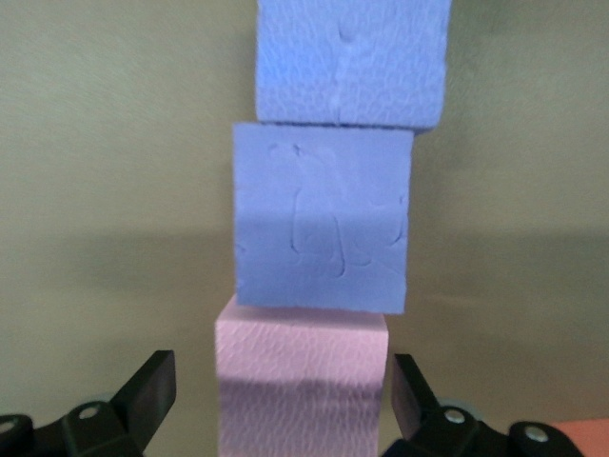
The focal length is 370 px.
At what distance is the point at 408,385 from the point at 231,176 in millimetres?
120

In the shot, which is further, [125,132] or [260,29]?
[125,132]

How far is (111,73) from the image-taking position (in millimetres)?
173

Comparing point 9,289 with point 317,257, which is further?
point 9,289

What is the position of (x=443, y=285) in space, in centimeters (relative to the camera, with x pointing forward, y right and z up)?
(18.5, 6.8, -2.6)

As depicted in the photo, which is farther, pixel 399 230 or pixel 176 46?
pixel 176 46

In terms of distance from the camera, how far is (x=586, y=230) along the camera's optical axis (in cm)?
17.6

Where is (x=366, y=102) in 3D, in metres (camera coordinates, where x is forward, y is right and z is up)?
(0.118, 0.019, 0.042)

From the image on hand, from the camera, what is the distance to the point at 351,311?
0.464ft

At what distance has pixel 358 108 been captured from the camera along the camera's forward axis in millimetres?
119

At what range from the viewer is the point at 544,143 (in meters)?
0.17

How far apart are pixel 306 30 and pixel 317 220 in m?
0.06

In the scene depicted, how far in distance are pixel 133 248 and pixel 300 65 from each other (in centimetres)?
12.9

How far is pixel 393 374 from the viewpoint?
0.15m

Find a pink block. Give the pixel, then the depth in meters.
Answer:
(301, 385), 0.137 meters

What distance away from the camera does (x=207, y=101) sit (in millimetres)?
174

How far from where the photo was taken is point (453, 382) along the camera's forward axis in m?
0.19

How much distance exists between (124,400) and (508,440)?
0.373ft
